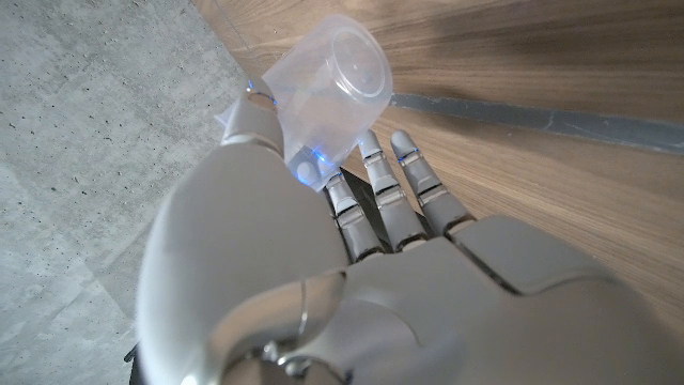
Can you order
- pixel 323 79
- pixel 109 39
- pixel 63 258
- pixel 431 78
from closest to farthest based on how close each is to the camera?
pixel 323 79 → pixel 431 78 → pixel 109 39 → pixel 63 258

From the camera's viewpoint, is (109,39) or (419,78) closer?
(419,78)

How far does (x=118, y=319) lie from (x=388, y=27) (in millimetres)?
1151

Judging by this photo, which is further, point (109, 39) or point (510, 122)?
point (109, 39)

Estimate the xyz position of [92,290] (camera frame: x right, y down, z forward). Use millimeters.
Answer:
(-783, 269, 762)

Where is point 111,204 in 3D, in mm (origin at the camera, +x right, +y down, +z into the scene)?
(-674, 17, 712)

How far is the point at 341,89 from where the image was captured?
135 mm

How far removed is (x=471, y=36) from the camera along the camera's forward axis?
167 millimetres

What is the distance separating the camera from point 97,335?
81.7cm

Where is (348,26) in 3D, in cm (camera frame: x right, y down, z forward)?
(0.7, -9.1, 13.7)

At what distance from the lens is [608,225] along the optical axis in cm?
19.1

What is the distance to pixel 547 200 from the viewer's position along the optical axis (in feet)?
0.720

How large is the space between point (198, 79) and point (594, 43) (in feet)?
2.795

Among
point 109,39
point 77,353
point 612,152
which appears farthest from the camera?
point 77,353

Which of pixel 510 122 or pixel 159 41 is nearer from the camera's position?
pixel 510 122

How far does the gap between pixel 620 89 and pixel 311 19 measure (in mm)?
287

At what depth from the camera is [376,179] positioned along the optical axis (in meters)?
0.142

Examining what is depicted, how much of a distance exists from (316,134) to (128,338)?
1.170 metres

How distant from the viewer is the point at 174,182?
0.778 m

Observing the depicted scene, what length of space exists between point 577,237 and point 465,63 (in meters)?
0.187

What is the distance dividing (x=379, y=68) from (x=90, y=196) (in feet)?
2.982

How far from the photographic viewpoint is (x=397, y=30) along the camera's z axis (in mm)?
210

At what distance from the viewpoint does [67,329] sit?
76.4 centimetres
